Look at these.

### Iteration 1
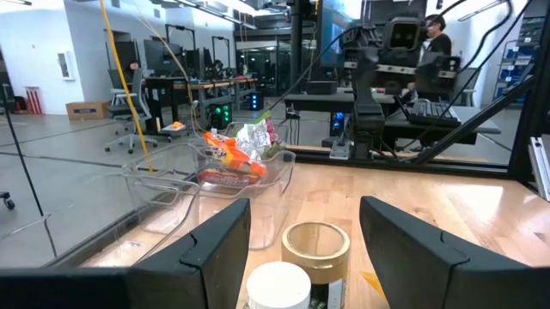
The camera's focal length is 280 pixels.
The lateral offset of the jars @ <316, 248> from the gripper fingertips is 2.4 centimeters right.

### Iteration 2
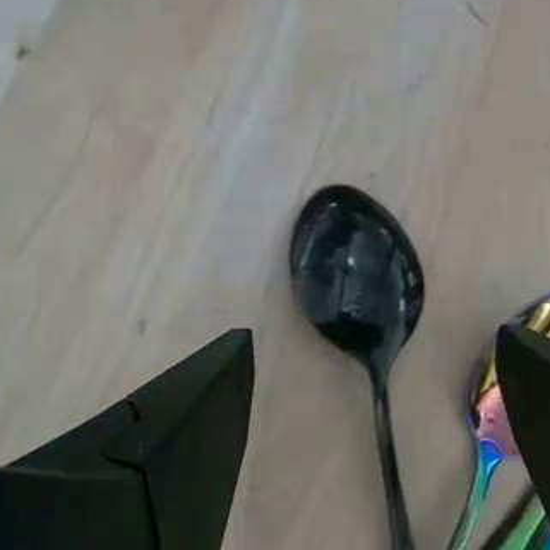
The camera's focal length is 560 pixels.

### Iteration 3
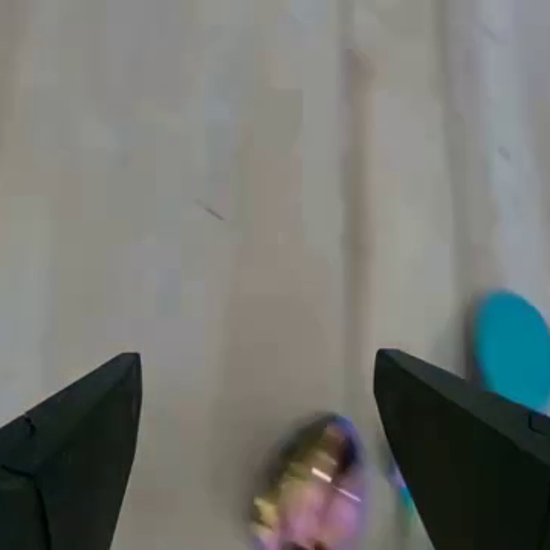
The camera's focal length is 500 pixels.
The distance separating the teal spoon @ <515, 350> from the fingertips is 14.0 centimeters.
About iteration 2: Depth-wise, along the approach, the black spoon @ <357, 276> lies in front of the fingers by 5.0 centimeters.
